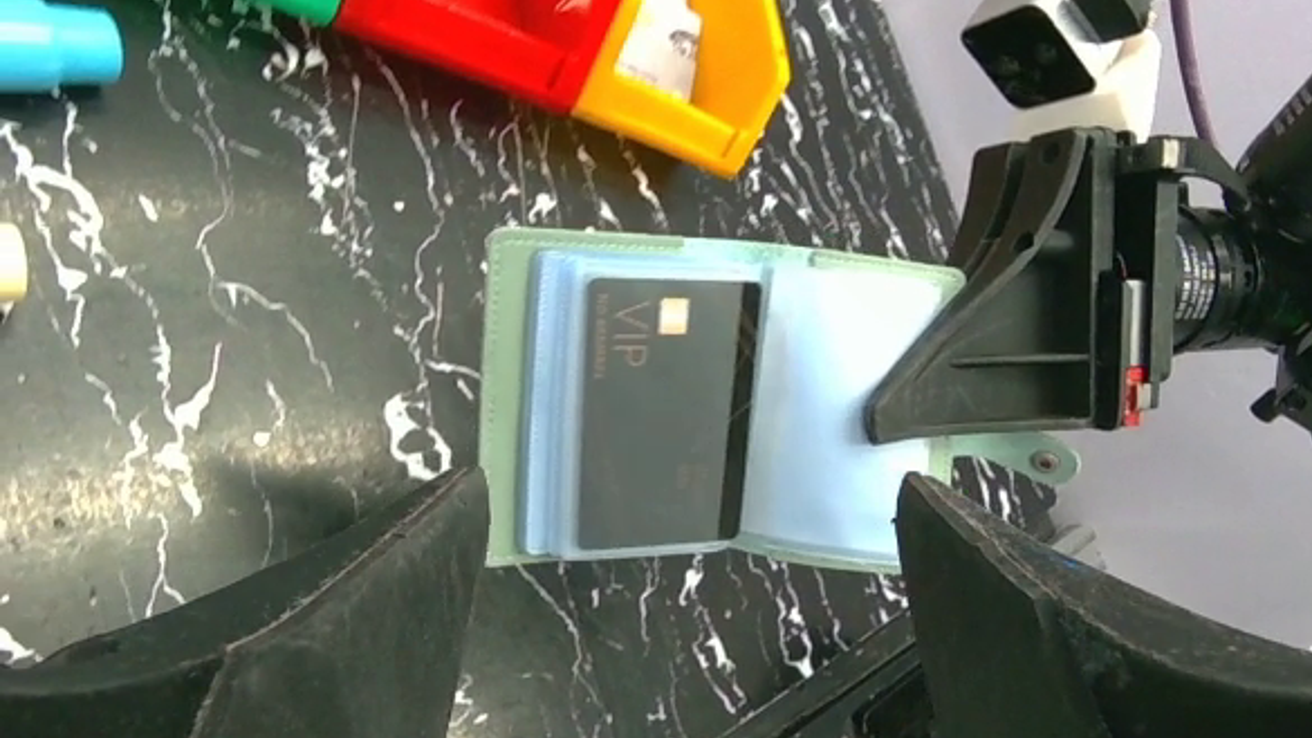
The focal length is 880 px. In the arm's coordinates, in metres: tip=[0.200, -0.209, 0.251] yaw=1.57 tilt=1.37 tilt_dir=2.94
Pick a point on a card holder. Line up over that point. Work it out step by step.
Card holder: pixel (839, 315)
Going straight down, the gripper lands at: (227, 637)
Error right in the picture: about 0.104 m
Error up in the picture: about 0.091 m
Picture right, in the arm's axes = (cos(yaw), sin(yaw)) = (cos(1.57), sin(1.57)) = (0.001, 1.000)
Picture up, in the arm's axes = (-sin(yaw), cos(yaw)) = (-1.000, 0.001)
Move = error right * picture right + error up * picture up = 0.104 * (0.001, 1.000) + 0.091 * (-1.000, 0.001) = (-0.091, 0.104) m
New position = tip + move = (0.200, -0.209) + (-0.091, 0.104) = (0.109, -0.105) m
Distance to move = sqrt((-0.091)^2 + 0.104^2) = 0.138 m
Lined up to begin with (within 0.02 m)? 0.138 >= 0.02, so no
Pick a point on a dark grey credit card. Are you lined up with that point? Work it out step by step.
Dark grey credit card: pixel (669, 346)
Going straight down, the gripper lands at: (227, 637)
Error right in the picture: about 0.058 m
Error up in the picture: about 0.074 m
Picture right, in the arm's axes = (cos(yaw), sin(yaw)) = (cos(1.57), sin(1.57)) = (0.001, 1.000)
Picture up, in the arm's axes = (-sin(yaw), cos(yaw)) = (-1.000, 0.001)
Move = error right * picture right + error up * picture up = 0.058 * (0.001, 1.000) + 0.074 * (-1.000, 0.001) = (-0.074, 0.058) m
New position = tip + move = (0.200, -0.209) + (-0.074, 0.058) = (0.126, -0.151) m
Distance to move = sqrt((-0.074)^2 + 0.058^2) = 0.094 m
Lined up (within 0.02 m)? 0.094 >= 0.02, so no
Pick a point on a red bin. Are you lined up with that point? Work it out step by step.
Red bin: pixel (534, 54)
Going straight down, the gripper lands at: (227, 637)
Error right in the picture: about 0.066 m
Error up in the picture: about 0.274 m
Picture right, in the arm's axes = (cos(yaw), sin(yaw)) = (cos(1.57), sin(1.57)) = (0.001, 1.000)
Picture up, in the arm's axes = (-sin(yaw), cos(yaw)) = (-1.000, 0.001)
Move = error right * picture right + error up * picture up = 0.066 * (0.001, 1.000) + 0.274 * (-1.000, 0.001) = (-0.274, 0.066) m
New position = tip + move = (0.200, -0.209) + (-0.274, 0.066) = (-0.074, -0.143) m
Distance to move = sqrt((-0.274)^2 + 0.066^2) = 0.282 m
Lined up (within 0.02 m)? 0.282 >= 0.02, so no
